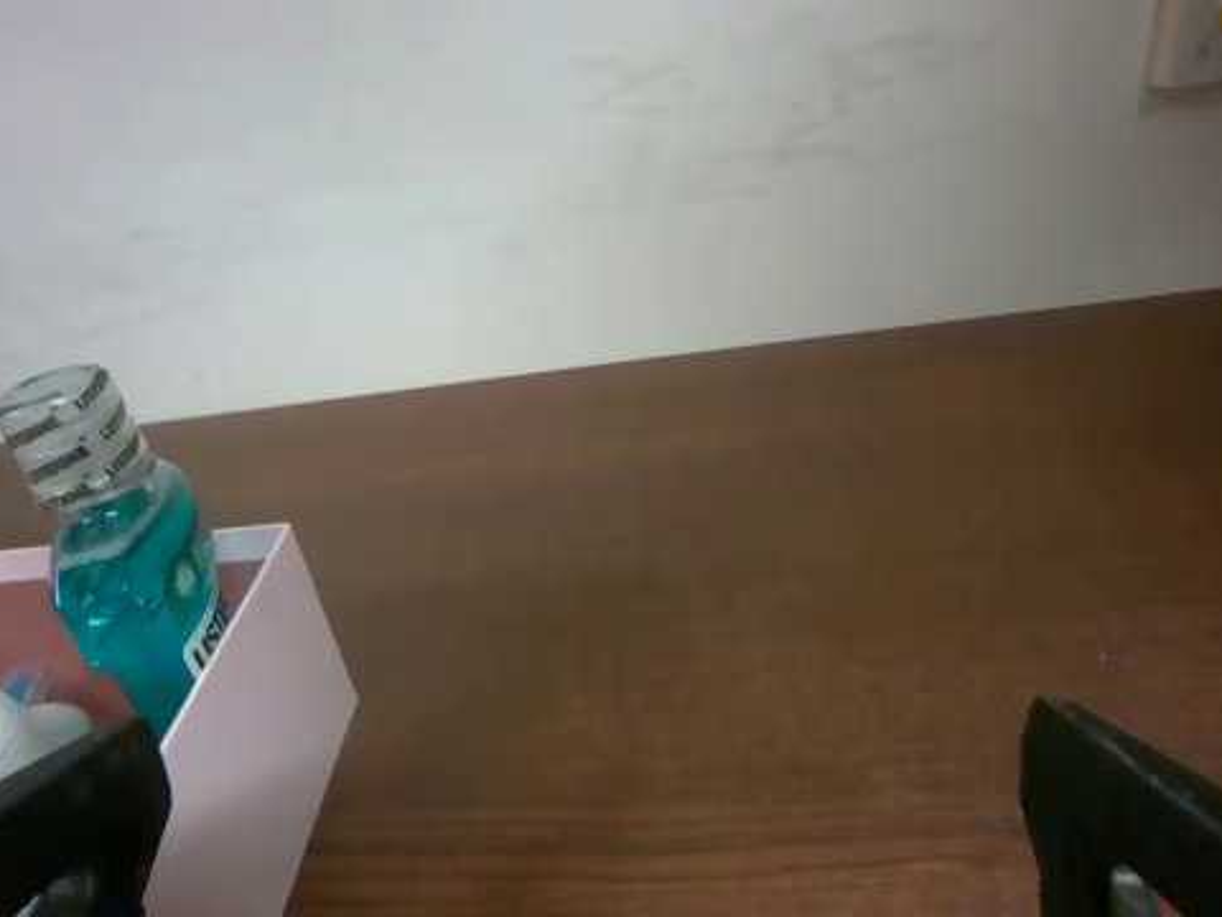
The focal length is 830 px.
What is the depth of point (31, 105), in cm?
55.3
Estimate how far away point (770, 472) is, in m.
0.459
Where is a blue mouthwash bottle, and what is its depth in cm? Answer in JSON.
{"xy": [141, 607], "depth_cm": 23.0}
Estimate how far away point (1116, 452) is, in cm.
42.6
